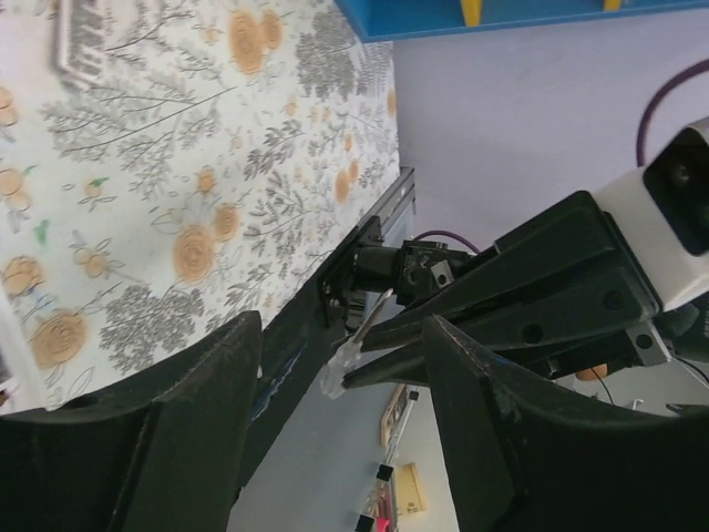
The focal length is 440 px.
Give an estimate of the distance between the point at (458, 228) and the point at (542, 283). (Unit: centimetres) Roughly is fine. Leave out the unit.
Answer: 66
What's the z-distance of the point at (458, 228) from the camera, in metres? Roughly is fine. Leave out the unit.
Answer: 0.82
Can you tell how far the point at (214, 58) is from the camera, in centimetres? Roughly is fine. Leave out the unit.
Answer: 31
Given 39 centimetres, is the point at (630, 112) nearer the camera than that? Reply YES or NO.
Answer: NO.
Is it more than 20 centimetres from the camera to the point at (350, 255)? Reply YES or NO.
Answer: YES.
